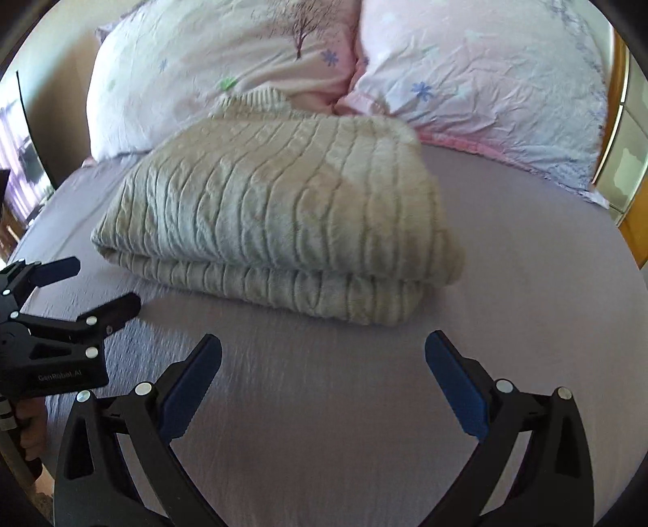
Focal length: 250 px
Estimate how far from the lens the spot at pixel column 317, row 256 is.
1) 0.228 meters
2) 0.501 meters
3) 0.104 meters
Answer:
3
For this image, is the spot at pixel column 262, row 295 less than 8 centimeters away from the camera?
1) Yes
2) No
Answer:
2
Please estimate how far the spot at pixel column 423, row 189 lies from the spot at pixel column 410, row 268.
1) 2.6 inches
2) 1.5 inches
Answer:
2
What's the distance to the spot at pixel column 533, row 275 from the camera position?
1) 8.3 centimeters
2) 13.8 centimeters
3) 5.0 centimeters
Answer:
2
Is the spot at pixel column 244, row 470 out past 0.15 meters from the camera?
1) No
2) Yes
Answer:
1
